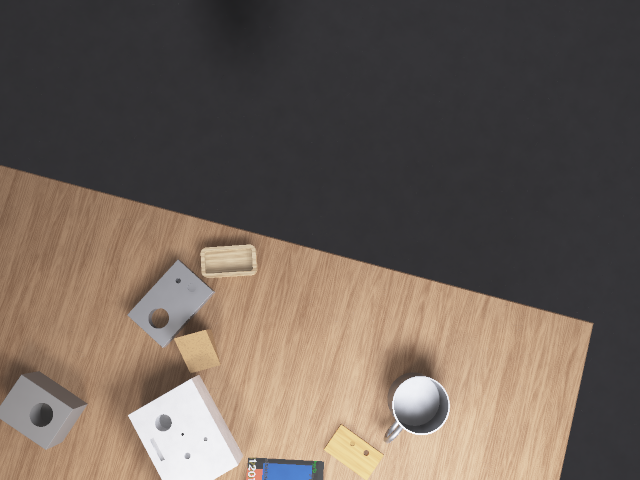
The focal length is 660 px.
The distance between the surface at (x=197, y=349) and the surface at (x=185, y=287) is 10.5 cm.
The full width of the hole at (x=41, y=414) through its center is 3.7 cm.
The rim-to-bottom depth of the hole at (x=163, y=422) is 3.0 cm.
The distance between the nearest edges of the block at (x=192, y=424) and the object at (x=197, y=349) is 0.6 cm.
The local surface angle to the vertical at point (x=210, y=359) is 46 deg.
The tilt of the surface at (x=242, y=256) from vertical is 90 deg.
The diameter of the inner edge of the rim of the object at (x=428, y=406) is 8.5 cm.
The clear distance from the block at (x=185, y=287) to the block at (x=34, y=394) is 15.3 cm.
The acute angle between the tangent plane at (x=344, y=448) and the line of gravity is 89 deg.
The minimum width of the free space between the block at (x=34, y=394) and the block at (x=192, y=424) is 8.7 cm.
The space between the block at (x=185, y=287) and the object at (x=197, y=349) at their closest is 0.9 cm.
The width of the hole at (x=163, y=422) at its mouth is 2.6 cm.
